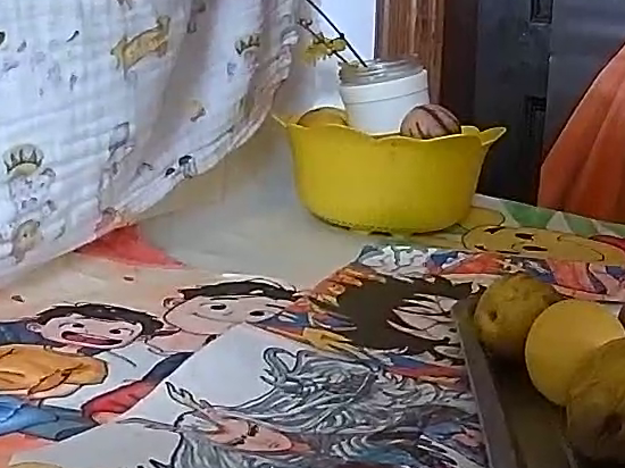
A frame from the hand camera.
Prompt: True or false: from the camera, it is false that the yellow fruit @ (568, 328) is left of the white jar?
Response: True

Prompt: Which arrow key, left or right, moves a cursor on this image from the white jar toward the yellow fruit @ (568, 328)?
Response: Right

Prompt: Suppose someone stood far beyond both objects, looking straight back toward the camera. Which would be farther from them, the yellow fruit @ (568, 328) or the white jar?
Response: The yellow fruit

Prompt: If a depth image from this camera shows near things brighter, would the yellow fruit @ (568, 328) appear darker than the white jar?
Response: No

